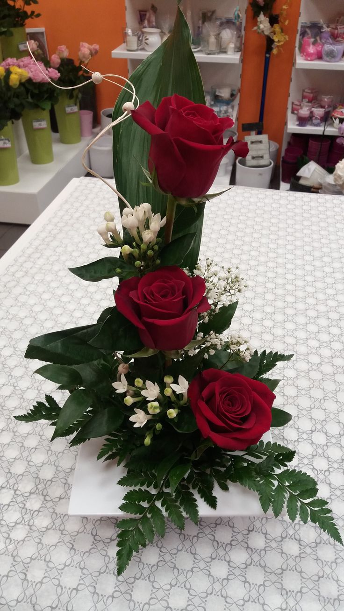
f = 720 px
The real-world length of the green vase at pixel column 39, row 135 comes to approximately 0.7 ft.
